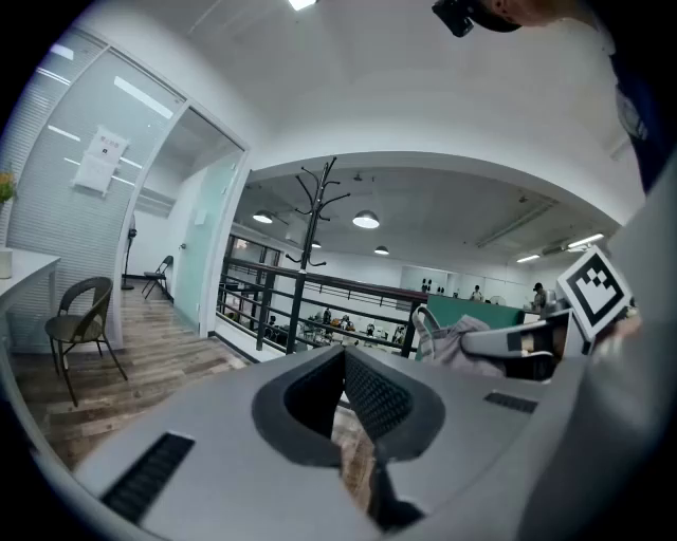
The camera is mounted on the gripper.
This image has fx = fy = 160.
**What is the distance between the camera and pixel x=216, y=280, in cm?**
154.9

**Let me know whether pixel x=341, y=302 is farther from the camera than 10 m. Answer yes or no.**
no

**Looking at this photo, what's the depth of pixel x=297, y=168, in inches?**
63.6

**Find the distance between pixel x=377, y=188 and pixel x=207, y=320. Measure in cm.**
397.9

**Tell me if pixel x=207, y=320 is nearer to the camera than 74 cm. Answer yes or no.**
no

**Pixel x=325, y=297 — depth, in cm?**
716.9

